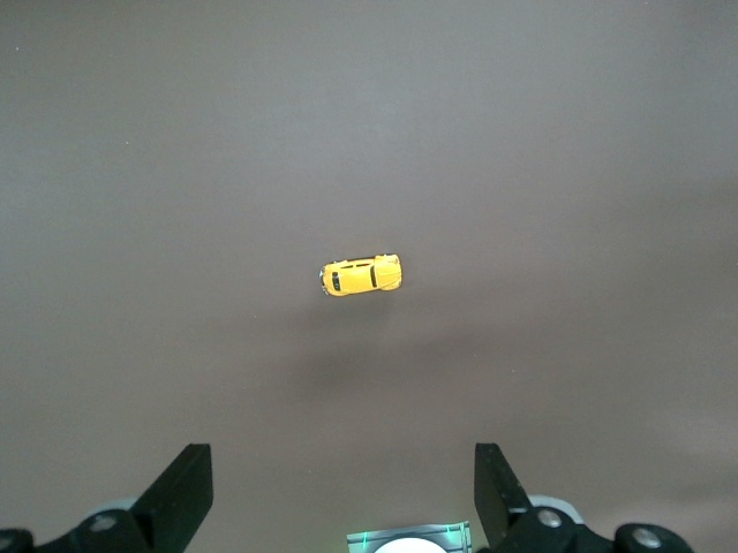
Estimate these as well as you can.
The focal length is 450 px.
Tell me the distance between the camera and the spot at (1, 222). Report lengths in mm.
607 millimeters.
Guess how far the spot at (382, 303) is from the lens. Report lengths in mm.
628 millimeters.
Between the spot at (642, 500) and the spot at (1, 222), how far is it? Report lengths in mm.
1025 millimeters.
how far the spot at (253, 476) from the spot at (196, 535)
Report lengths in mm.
145 millimeters.
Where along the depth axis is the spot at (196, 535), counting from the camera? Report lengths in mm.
708 millimeters.
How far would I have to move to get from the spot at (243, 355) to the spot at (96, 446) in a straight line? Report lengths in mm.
279 millimeters.
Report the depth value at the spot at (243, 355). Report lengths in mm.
645 millimeters.
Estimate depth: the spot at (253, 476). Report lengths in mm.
686 millimeters.
